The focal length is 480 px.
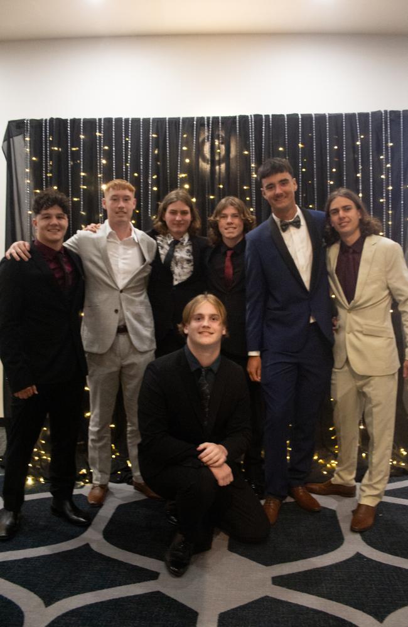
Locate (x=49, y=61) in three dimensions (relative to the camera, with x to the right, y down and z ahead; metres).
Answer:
(-1.23, -2.01, 3.78)

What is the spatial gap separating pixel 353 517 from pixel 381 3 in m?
3.33

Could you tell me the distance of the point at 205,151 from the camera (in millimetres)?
3422

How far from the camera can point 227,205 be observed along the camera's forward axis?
8.80ft

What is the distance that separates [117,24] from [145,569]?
360 cm

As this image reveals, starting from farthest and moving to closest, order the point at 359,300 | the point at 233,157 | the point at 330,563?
1. the point at 233,157
2. the point at 359,300
3. the point at 330,563

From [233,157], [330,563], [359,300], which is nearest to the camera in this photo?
[330,563]

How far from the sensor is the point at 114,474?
9.97 ft

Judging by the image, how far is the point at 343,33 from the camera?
3.71 metres

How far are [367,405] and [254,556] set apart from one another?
3.13 feet

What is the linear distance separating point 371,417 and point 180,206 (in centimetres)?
154

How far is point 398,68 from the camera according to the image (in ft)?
12.1

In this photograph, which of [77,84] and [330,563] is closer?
[330,563]

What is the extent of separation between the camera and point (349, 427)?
8.50ft

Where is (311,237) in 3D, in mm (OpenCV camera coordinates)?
(570, -406, 2533)

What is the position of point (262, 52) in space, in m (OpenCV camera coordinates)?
(0.46, -2.03, 3.70)

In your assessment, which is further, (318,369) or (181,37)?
(181,37)

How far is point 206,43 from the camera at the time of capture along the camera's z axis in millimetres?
3697

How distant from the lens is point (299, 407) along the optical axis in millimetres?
2545

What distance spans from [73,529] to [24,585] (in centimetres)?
47

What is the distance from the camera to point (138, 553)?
212 centimetres

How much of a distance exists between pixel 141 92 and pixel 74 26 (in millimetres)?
664

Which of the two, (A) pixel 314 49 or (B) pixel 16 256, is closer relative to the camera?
(B) pixel 16 256
